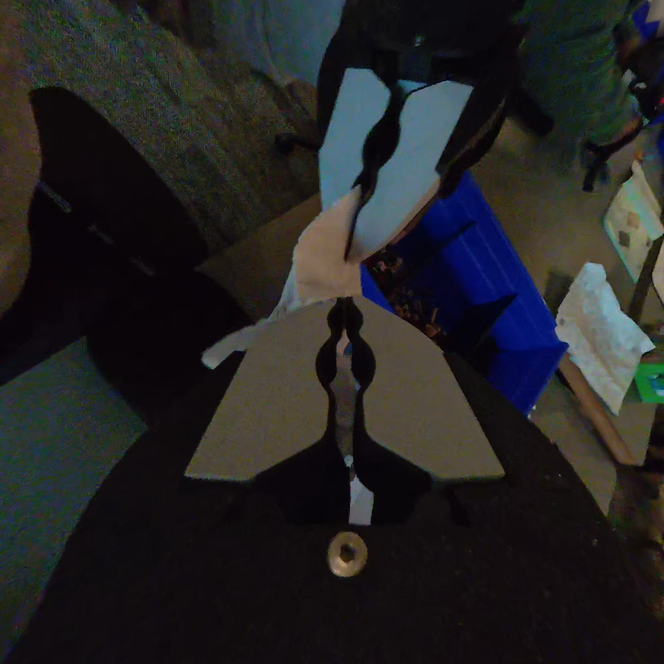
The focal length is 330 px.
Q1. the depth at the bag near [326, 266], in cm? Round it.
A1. 15 cm

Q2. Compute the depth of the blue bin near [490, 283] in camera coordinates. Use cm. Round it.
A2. 46 cm

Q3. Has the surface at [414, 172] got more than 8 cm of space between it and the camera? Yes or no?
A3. yes

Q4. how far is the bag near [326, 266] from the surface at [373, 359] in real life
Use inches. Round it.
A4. 3 in

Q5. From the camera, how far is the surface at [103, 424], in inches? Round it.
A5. 11 in

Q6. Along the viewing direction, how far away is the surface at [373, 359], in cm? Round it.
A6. 9 cm

